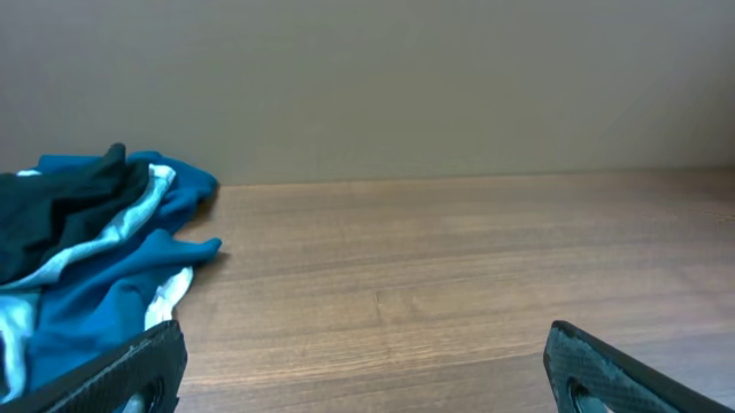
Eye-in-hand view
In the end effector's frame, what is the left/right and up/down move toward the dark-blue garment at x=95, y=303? 8.9 inches left, 5.3 inches down
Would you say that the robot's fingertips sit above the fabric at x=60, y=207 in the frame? no
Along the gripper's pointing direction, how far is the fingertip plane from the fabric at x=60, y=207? around 10.3 inches
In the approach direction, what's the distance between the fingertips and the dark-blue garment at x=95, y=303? around 6.6 inches
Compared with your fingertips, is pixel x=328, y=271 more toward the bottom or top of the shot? top
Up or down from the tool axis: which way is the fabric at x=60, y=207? down
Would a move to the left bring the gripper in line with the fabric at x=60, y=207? yes
